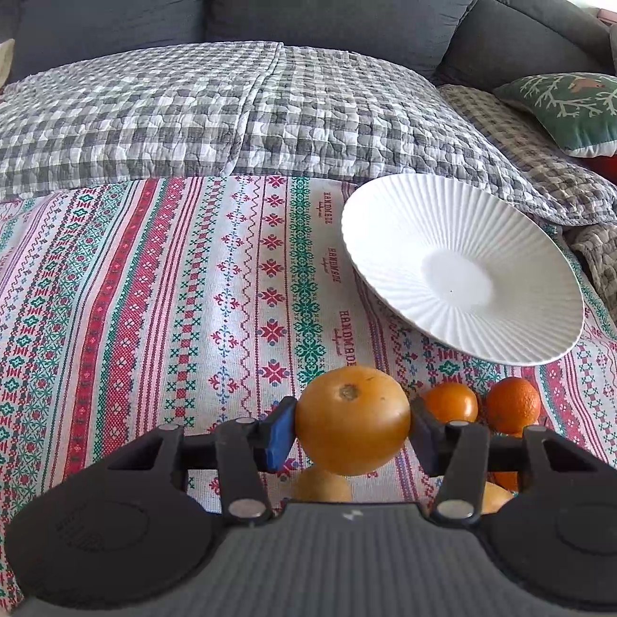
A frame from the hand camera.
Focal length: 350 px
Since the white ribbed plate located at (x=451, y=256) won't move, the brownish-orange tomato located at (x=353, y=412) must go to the right in the image to meet it.
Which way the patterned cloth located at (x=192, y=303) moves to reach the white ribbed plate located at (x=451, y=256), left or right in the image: right.
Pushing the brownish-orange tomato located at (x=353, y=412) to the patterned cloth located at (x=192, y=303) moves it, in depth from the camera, farther
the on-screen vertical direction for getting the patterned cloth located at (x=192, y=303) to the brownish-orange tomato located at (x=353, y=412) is down
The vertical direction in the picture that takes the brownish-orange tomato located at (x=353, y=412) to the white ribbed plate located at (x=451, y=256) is up.
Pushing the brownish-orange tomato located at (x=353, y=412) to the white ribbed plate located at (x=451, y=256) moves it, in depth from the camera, farther
